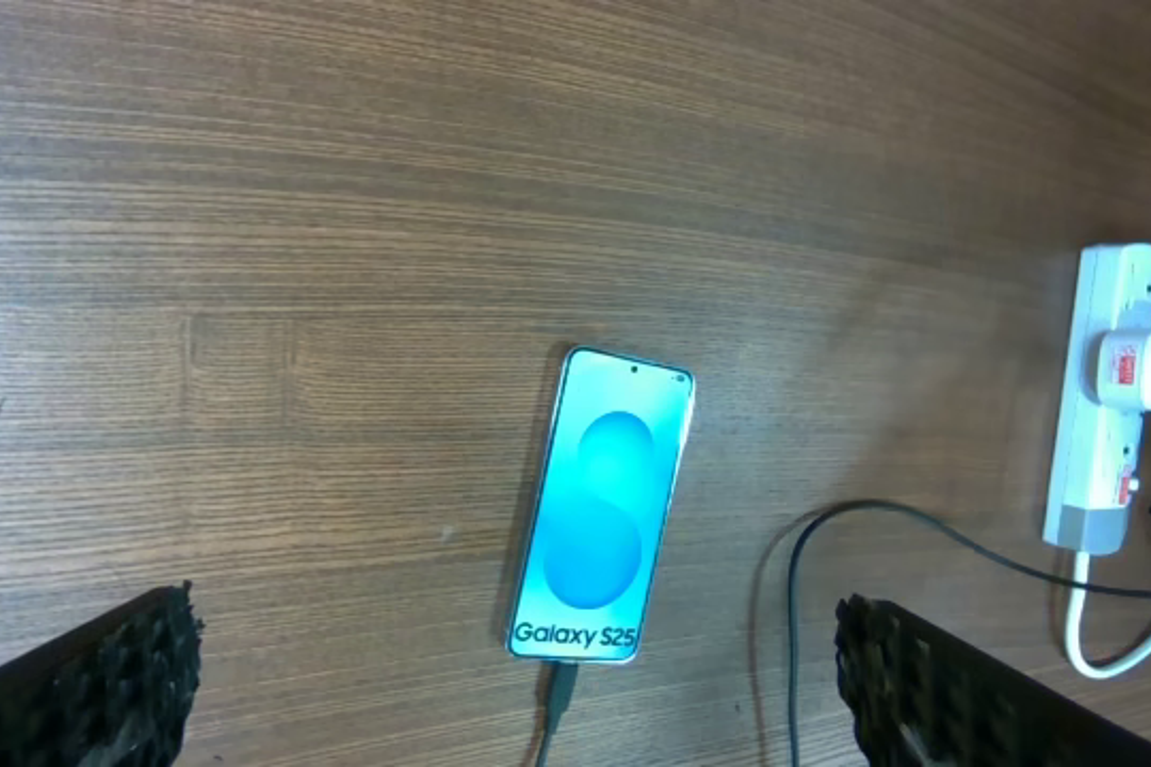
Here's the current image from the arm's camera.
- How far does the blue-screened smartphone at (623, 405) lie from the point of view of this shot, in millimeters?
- approximately 324 mm
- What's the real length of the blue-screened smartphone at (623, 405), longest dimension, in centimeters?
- approximately 14.6 cm
